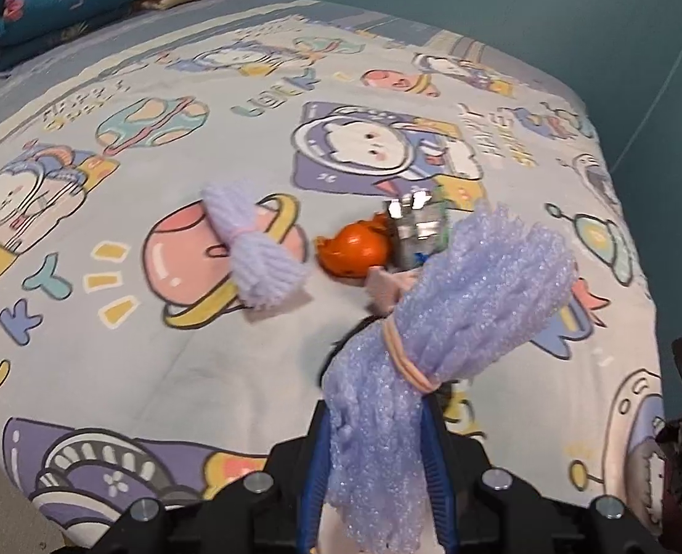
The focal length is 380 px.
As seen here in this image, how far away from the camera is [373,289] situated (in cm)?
29.3

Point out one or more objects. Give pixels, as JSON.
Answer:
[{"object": "purple foam net", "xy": [436, 329]}]

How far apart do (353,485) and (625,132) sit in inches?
74.14

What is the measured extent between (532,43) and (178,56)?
1.390 metres

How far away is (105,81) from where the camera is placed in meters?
0.592

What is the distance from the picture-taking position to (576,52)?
1.178 metres

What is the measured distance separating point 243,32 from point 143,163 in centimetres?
70.3

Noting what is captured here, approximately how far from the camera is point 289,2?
133.7cm

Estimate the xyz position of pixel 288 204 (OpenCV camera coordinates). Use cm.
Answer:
(-5.6, -7.6, 39.0)

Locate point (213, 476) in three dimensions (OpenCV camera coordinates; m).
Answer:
(-0.082, 0.120, 0.201)

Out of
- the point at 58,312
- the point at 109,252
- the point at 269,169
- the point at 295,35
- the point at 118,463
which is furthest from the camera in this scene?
the point at 295,35

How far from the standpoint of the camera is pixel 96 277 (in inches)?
11.29

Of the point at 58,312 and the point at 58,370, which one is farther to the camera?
the point at 58,312

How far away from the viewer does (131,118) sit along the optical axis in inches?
19.19

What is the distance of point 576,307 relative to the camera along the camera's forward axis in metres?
0.355

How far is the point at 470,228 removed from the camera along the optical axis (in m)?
0.114

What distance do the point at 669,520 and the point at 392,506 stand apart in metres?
0.342

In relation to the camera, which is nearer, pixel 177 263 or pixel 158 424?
pixel 158 424
